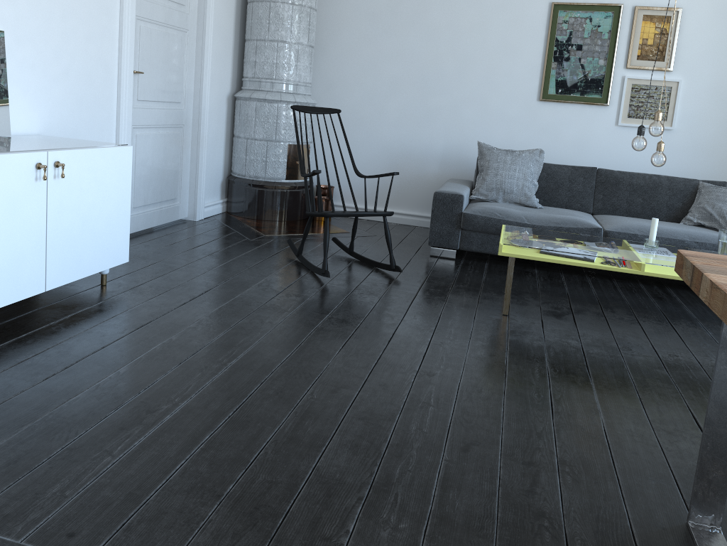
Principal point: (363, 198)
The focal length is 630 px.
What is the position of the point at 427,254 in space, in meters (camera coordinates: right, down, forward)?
(0.47, 0.42, 4.61)

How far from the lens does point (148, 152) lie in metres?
4.43

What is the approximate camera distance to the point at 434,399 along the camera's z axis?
2289mm

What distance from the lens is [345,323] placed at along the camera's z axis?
3001mm

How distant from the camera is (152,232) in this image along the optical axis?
4.52 metres

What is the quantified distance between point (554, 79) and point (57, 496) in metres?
4.75

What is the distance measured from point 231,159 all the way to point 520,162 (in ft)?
8.27

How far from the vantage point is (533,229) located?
35.7 ft

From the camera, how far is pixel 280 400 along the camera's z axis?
2176 millimetres

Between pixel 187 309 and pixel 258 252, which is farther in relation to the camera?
pixel 258 252

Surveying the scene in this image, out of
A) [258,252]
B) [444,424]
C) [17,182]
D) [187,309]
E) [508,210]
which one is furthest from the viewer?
[508,210]

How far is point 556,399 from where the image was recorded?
2.38 meters

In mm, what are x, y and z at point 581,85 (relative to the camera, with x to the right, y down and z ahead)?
(1831, -944, 5243)

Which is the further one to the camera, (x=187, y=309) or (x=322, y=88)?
(x=322, y=88)

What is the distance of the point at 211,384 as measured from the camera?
2.25 meters

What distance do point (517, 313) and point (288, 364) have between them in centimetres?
145

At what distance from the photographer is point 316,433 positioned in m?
1.98

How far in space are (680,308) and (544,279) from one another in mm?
822

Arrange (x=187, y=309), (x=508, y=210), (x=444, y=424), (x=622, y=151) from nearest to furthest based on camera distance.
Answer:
(x=444, y=424), (x=187, y=309), (x=508, y=210), (x=622, y=151)

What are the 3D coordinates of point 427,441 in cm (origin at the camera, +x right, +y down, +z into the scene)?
(20, 77, 199)

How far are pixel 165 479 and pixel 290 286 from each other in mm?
1857

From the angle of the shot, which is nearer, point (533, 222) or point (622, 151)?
point (533, 222)

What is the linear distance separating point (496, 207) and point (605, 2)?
2.02 m
